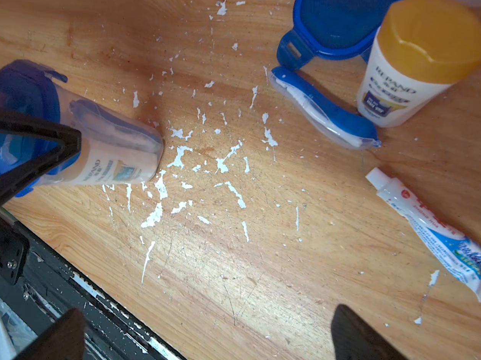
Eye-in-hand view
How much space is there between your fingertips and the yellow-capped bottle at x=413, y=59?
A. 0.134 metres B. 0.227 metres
A.
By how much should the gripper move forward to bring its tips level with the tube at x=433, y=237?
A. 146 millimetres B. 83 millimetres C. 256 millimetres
B.
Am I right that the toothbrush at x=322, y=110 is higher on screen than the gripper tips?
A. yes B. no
A.
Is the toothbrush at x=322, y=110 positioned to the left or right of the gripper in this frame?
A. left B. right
B.
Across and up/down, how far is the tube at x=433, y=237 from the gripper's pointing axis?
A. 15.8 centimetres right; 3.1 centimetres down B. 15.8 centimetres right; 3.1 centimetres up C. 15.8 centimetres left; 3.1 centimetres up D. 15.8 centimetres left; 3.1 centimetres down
A.
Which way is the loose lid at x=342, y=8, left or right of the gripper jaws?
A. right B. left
A.
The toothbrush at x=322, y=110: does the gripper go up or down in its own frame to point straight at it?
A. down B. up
B.
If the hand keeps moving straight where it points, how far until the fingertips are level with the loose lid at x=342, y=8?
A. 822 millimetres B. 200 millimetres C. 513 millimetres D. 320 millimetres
B.
